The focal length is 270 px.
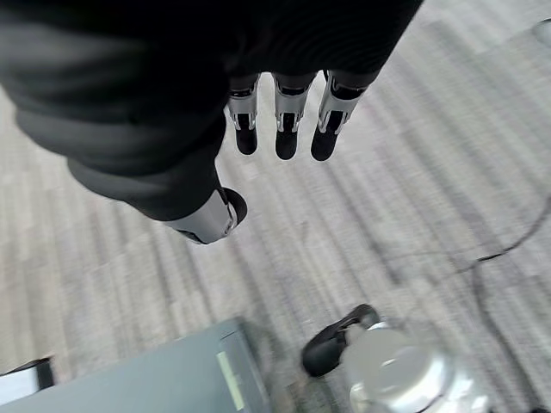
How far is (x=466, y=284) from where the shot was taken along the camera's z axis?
53.3 cm

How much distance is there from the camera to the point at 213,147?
0.234 ft

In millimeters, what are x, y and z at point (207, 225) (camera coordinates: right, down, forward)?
(-20, 3, 95)

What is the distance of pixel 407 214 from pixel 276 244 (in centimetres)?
29.1

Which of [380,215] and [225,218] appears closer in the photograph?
[225,218]

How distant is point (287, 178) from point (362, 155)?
0.181m

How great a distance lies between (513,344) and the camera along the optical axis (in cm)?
49.6

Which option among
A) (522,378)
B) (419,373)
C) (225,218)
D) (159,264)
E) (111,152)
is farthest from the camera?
(159,264)

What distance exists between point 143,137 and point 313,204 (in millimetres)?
594

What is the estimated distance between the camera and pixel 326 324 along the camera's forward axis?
1.854 feet

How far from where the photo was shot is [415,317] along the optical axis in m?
0.538

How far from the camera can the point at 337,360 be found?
1.727 feet

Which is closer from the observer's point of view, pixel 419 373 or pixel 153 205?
pixel 153 205

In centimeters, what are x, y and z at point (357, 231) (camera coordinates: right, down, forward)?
(20.8, 3.1, 59.6)

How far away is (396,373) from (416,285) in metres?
0.323

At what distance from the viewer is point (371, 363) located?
309 millimetres

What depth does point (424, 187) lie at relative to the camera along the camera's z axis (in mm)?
587
